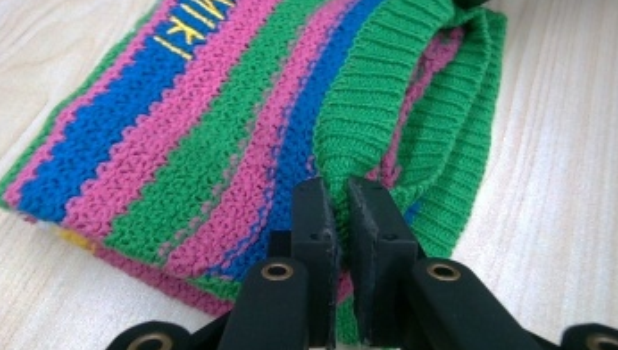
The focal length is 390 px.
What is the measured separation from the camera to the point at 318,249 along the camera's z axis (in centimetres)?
7.5

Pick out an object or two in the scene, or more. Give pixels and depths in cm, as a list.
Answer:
- green ribbed hem (370,106): 11.2 cm

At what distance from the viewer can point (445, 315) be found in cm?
5.9

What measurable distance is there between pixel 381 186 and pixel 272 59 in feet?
0.202

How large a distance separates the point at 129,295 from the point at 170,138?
5.3 cm

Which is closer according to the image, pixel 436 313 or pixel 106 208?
pixel 436 313

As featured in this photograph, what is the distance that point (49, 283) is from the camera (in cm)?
12.0

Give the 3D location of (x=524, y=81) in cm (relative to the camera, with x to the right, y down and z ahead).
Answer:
(8.8, -3.8, 16.1)

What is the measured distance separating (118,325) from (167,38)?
92 millimetres

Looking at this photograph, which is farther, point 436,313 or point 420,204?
point 420,204

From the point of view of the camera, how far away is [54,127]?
0.335 ft

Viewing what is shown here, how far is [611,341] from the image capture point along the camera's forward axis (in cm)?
5.6

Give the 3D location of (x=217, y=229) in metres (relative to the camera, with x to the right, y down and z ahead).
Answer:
(-0.023, 0.014, 0.098)

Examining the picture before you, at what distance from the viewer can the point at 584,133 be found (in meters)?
0.151

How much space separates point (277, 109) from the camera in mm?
120

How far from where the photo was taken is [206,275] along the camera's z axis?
0.094 meters

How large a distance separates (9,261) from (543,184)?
18.5cm

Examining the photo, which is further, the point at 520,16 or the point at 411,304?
the point at 520,16
